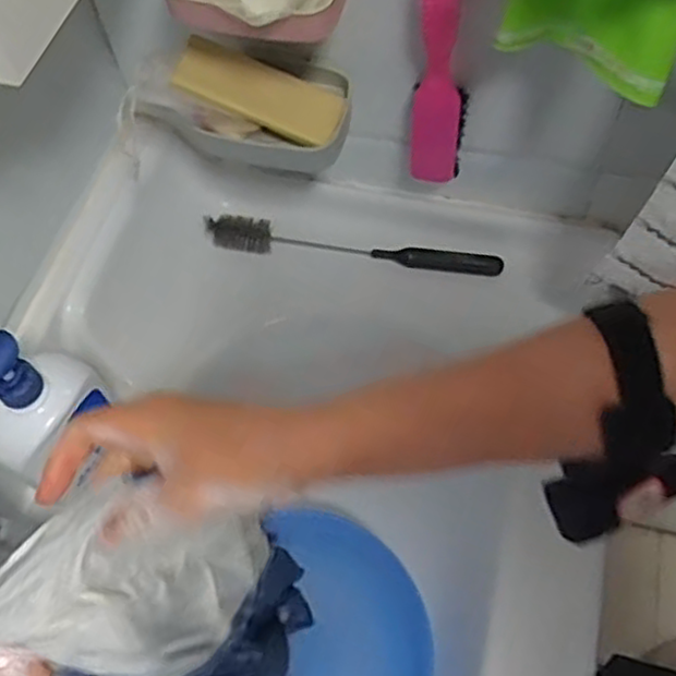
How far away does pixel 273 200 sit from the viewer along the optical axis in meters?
0.761

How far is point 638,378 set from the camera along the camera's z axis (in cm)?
36.8

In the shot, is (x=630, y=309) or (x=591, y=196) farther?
(x=591, y=196)

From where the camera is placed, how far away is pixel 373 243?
0.752 metres

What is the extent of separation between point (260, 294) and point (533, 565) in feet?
1.136

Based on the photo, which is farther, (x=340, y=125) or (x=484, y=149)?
(x=484, y=149)

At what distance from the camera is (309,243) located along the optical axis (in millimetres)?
759

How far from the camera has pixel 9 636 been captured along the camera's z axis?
325mm

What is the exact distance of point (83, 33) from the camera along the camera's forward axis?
662mm

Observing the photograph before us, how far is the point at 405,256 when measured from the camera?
746 millimetres

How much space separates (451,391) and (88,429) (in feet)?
0.550

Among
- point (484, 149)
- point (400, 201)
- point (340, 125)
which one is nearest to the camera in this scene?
point (340, 125)

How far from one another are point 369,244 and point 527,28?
0.310 meters

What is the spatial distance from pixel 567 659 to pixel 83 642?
370 mm

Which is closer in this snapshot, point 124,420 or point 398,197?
point 124,420

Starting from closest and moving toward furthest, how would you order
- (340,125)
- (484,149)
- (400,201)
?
1. (340,125)
2. (484,149)
3. (400,201)

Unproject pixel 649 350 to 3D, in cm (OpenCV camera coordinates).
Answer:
(14.7, 0.5, 36.7)

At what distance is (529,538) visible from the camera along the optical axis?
1.896ft

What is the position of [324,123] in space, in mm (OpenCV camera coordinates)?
(-11, -169, 596)

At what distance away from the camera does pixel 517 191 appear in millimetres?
721

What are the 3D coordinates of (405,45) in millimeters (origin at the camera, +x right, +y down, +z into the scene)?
(54, -235, 602)

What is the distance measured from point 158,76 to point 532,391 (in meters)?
0.396

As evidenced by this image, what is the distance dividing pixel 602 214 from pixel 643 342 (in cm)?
38.3
